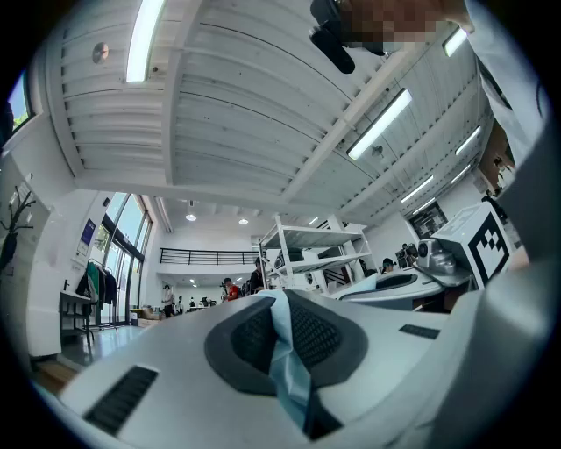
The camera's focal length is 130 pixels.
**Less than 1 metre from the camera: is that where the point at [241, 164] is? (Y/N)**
N

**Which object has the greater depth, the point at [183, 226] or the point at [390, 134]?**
point at [183, 226]

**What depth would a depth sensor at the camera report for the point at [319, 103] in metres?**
1.23

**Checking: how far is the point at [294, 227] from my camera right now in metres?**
1.57

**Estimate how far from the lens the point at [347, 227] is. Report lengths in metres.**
5.24

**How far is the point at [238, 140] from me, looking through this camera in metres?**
1.49

